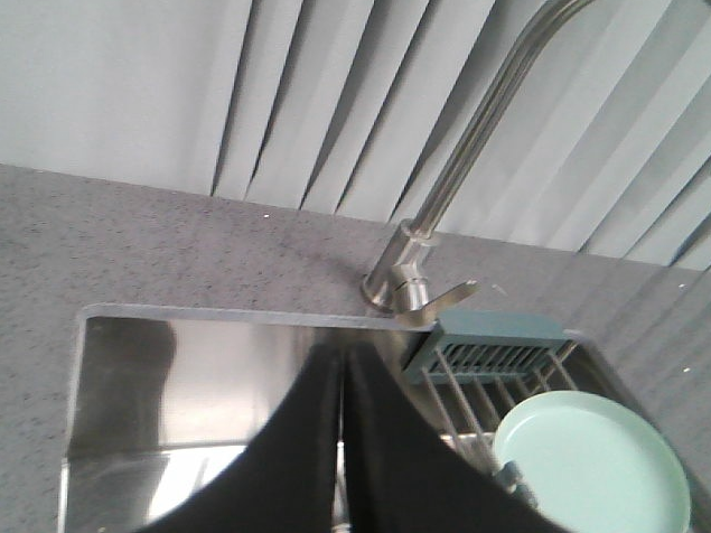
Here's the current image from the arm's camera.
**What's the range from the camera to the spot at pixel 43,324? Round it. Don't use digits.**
Sixteen inches

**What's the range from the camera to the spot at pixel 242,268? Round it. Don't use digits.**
Twenty-two inches

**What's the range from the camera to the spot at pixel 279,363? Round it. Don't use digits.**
Twenty-two inches

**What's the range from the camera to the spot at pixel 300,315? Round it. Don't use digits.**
Twenty-one inches

